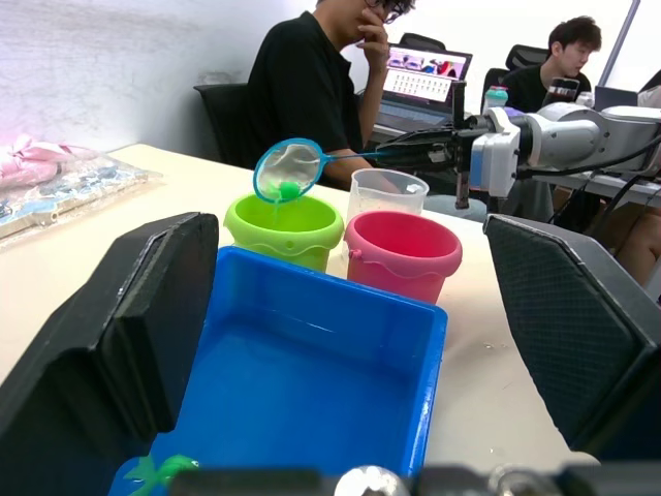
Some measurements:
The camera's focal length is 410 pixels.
Q: What's the camera depth reading for the surface at (600, 308) (millimetres)? No need to be exact. Write numbers in words.
A: sixty-one millimetres
Q: Range to the surface at (631, 349) (millimetres)? No need to be exact. Write numbers in words.
A: fifty-six millimetres
Q: Judge whether the surface at (130, 173) lies more than 1500 millimetres away from the camera.
A: no
Q: Quick sanity check: the surface at (367, 235) more than 600 millimetres out from the camera?
A: no
Q: Depth to the surface at (119, 134), please. Report lengths in millimetres. No need to be exact. Write numbers in words.
A: seven hundred eighty-six millimetres
